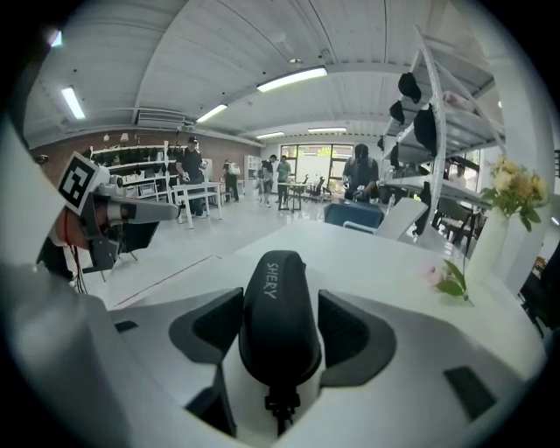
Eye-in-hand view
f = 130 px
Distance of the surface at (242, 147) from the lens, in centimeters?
509.7
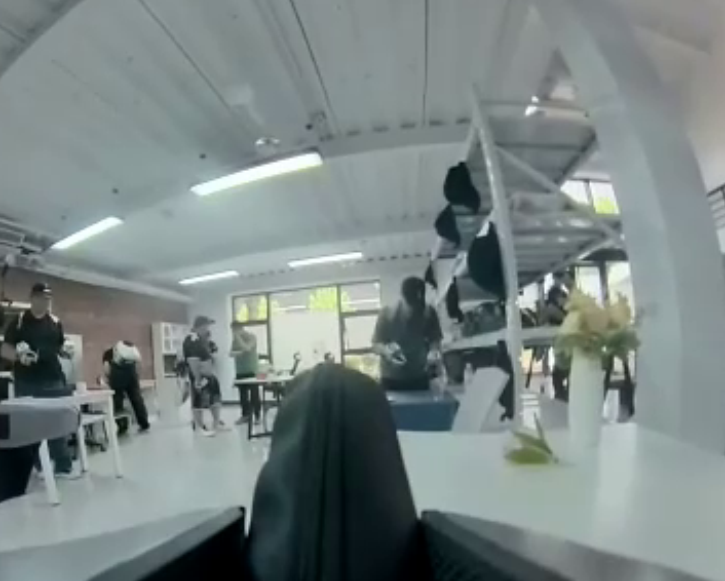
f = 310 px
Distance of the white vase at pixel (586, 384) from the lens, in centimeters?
54.9
